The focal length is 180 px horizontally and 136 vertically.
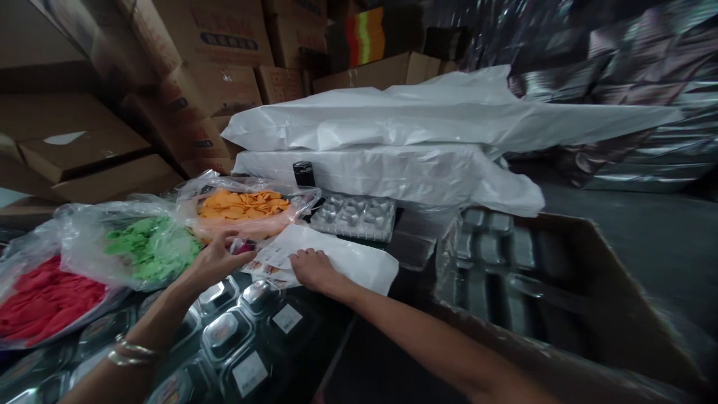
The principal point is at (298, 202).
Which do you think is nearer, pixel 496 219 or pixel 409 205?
pixel 409 205

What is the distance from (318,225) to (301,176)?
0.728 ft

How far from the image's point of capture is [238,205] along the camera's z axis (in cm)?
65.9

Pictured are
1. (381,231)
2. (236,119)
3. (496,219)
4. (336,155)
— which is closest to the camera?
(381,231)

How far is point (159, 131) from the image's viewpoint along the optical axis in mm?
1017

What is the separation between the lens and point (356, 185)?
1.836ft

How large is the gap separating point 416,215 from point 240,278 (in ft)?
1.872

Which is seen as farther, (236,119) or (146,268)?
(236,119)

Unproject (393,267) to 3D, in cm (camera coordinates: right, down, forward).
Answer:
(20.9, 19.1, 38.7)

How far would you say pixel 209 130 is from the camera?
2.733ft

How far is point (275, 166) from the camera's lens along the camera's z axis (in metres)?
0.750

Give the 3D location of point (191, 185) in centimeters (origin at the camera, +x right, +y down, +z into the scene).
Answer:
(-37.3, -7.5, 60.6)

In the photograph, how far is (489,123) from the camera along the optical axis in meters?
0.337

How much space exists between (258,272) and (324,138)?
0.531m

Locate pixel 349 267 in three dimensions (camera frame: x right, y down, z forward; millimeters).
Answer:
(110, 190, 382)

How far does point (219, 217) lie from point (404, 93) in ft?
2.543

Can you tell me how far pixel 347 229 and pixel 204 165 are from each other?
0.971 metres

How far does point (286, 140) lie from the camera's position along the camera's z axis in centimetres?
60.3

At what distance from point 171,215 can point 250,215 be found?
224mm

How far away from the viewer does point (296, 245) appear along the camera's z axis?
0.467m

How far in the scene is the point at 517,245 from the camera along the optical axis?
795 millimetres

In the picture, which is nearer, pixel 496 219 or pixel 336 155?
pixel 336 155

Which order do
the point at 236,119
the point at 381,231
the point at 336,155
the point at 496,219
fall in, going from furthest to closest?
1. the point at 496,219
2. the point at 236,119
3. the point at 336,155
4. the point at 381,231
